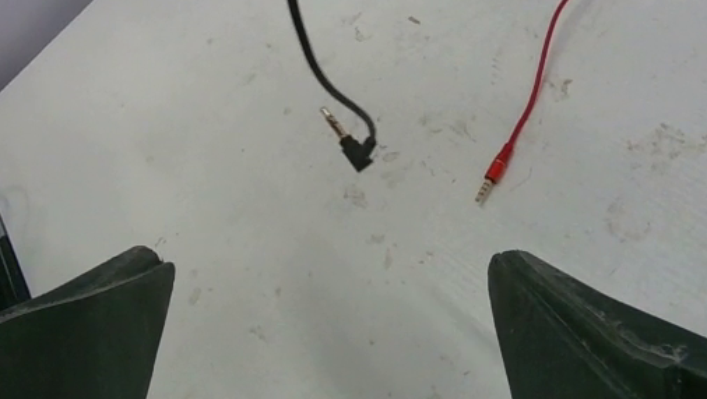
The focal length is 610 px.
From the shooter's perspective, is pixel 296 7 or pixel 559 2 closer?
pixel 559 2

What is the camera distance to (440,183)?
35.2 cm

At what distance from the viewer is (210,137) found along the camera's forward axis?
1.515 feet

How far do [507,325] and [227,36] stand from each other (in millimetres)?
438

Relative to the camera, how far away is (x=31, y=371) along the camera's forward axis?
82 millimetres

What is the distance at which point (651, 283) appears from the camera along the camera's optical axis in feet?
0.910

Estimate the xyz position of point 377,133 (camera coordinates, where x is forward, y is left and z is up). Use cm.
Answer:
(39.1, -1.5, 4.3)

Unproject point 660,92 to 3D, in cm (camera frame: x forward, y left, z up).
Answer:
(32.0, -16.1, 5.6)

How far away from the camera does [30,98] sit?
62.1 cm

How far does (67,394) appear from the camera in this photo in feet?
0.305

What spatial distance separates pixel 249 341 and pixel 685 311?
0.227m

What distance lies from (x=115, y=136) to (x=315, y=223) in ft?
0.790

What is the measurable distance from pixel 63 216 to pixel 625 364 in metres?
0.499

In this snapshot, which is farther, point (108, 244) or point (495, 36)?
point (108, 244)

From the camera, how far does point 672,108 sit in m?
0.313

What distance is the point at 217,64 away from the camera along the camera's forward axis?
0.502 metres

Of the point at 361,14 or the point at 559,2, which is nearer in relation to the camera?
the point at 559,2

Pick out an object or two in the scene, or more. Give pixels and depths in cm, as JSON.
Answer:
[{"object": "black plug", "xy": [355, 149], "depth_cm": 38.7}, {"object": "red plug", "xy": [492, 182], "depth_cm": 33.6}]
